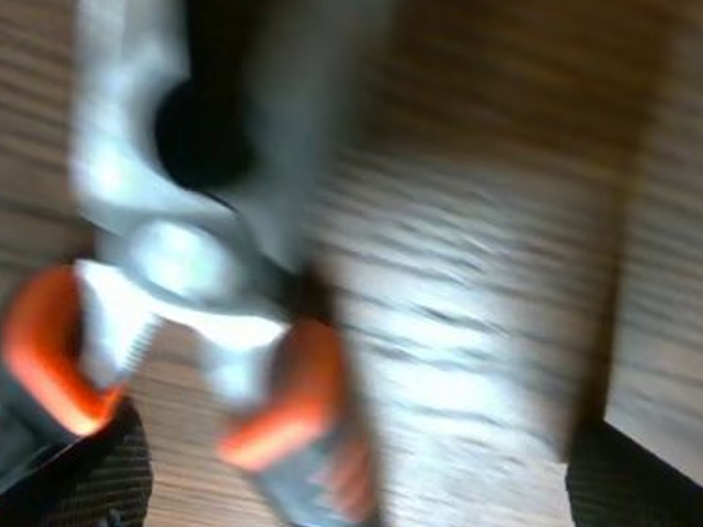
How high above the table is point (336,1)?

0.0 cm.

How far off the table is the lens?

6.4 cm.

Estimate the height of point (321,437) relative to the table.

1.5 cm.

